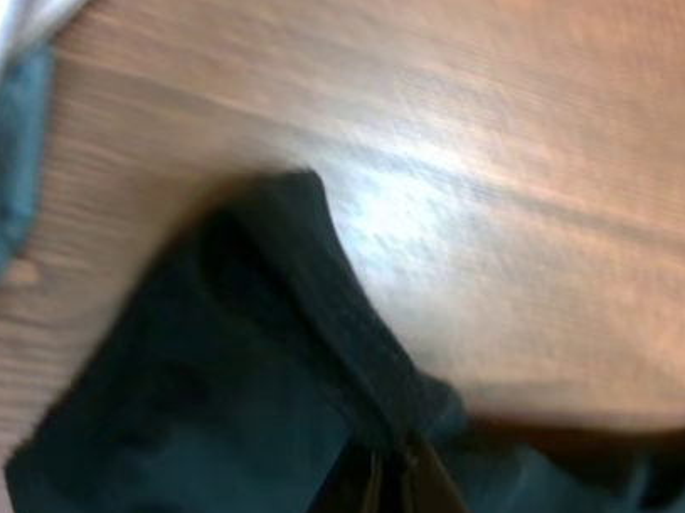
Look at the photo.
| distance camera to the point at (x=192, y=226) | 26 cm |
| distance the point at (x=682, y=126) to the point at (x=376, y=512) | 30 cm |
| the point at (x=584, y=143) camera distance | 27 cm |
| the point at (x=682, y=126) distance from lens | 28 cm |
